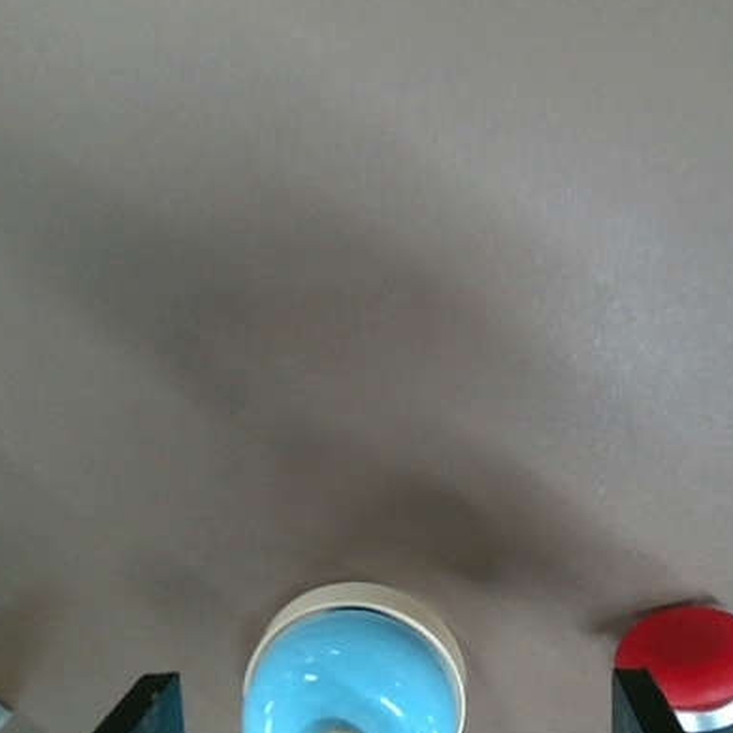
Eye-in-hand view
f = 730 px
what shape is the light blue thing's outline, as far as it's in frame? Rounded, like a circle
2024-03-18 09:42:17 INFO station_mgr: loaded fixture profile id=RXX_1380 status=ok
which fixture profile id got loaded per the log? RXX_1380
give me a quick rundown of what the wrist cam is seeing Mostly an empty grey-brown surface with soft shadows across it. Along the bottom edge there's a glossy light blue domed object with a cream rim, and a red dome with a silvery base at the right. Dark gripper fingertips poke in at the bottom on both sides.
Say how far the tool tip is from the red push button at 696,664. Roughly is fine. 7 cm
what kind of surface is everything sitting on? A plain, matte grey-brown surface
